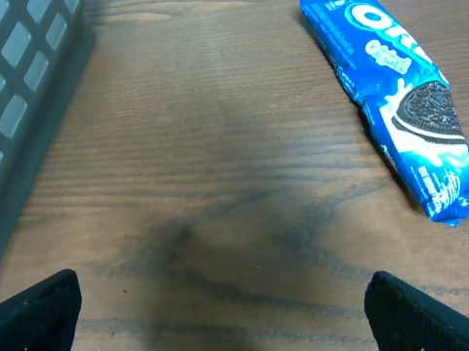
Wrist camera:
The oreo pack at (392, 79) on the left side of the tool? Nope
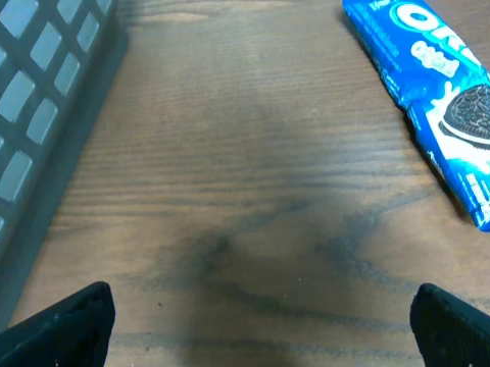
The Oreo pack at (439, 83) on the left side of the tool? Nope
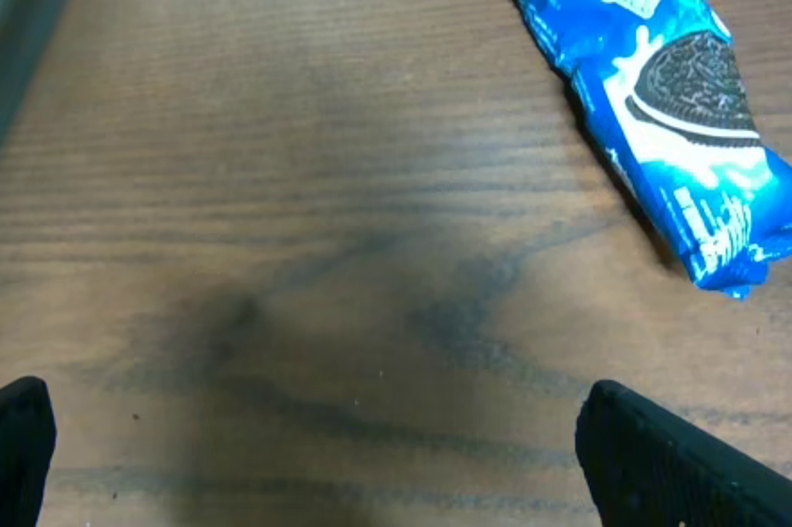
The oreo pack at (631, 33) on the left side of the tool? Nope
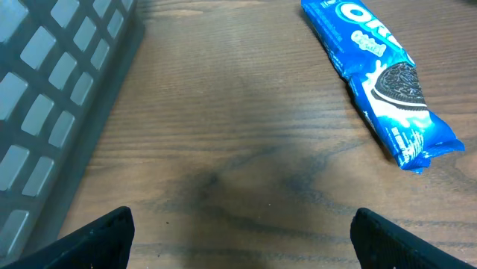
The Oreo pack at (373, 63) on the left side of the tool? Nope
